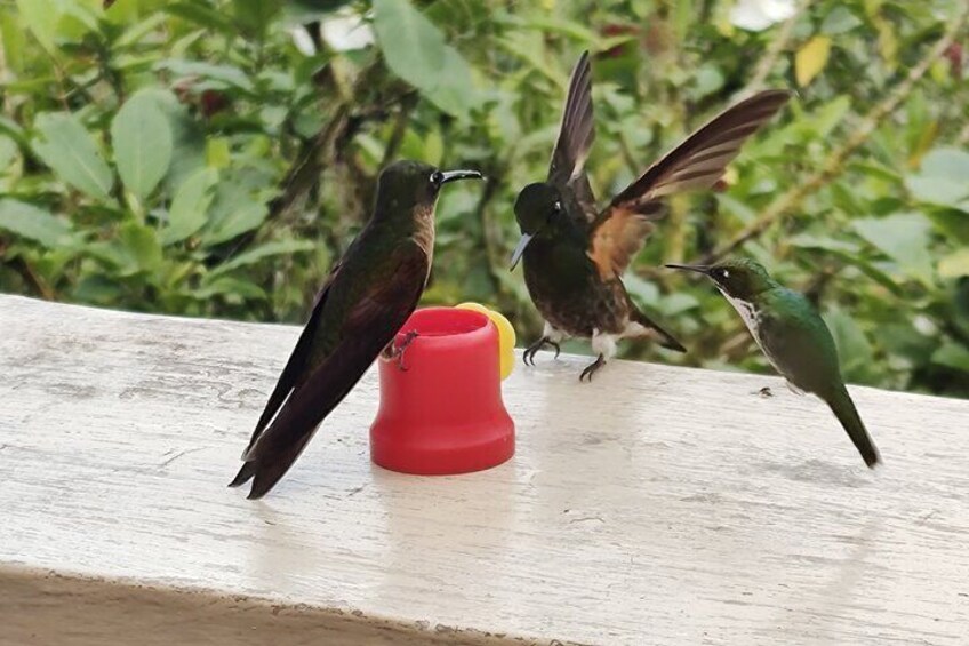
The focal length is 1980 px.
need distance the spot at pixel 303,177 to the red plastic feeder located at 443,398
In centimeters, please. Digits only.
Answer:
32.6
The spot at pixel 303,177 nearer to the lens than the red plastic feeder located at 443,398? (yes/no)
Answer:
no
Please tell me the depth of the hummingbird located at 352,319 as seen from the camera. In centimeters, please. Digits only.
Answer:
57.0
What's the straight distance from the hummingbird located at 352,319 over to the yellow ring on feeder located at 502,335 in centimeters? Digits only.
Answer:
9.5
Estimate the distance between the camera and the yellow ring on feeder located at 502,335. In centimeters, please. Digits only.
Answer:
65.4
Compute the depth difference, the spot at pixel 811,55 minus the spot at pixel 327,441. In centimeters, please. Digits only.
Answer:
31.9
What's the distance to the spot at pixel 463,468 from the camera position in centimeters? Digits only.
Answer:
59.8
